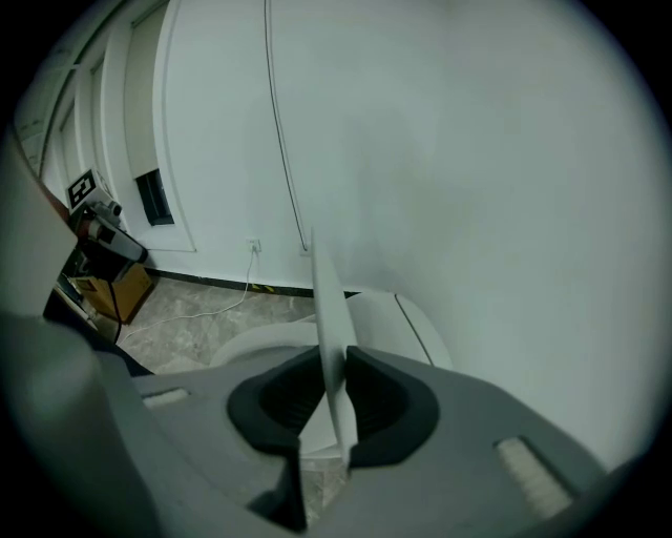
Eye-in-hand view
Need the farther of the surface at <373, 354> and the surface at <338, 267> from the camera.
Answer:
The surface at <338, 267>
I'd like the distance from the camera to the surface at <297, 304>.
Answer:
1146 mm
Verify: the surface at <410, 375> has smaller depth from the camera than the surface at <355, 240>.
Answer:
Yes
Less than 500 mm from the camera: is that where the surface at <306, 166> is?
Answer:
No
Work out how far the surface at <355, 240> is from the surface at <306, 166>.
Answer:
484 mm
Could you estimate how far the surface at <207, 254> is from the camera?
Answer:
1011 mm
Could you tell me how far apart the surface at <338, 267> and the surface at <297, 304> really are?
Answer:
417 mm
